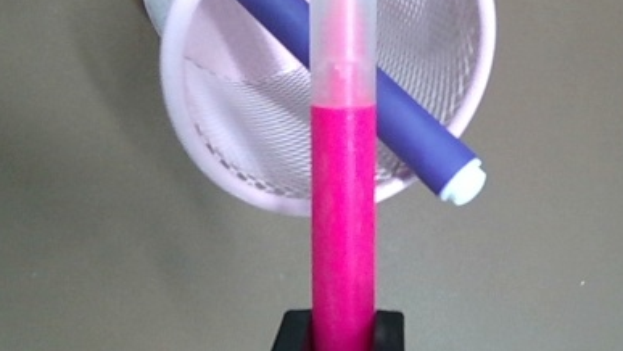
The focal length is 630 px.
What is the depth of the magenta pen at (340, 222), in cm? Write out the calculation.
Actual span ≈ 1.5 cm
Opposite edges: (311, 223), (375, 222)
Apparent span = √((375 - 311)² + (223 - 222)²) = 64 px
Depth = focal length × actual span / apparent span = 630 × 1.5 / 64 = 14.8 cm
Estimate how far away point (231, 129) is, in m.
0.198
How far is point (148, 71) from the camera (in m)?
0.234
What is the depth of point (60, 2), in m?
0.211
